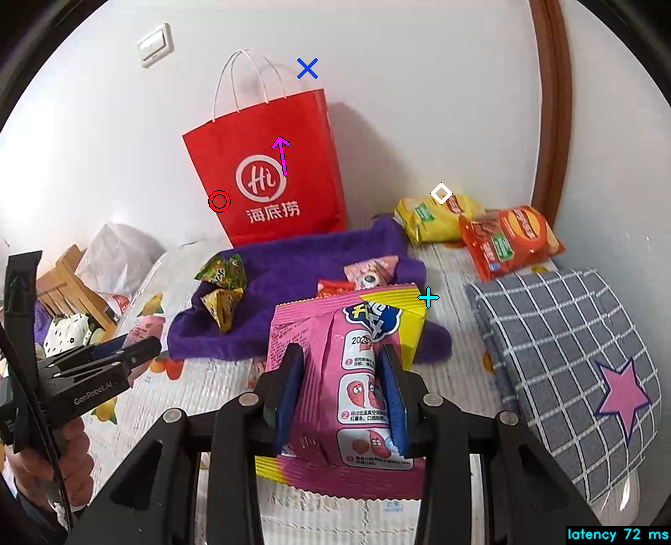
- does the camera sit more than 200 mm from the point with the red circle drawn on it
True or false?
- true
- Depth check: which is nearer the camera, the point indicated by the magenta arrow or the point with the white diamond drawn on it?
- the point indicated by the magenta arrow
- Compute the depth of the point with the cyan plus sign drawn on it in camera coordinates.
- 350 mm
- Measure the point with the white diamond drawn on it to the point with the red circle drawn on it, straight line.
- 444 mm
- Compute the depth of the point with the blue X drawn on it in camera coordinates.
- 334 mm
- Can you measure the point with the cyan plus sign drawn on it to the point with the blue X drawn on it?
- 441 mm
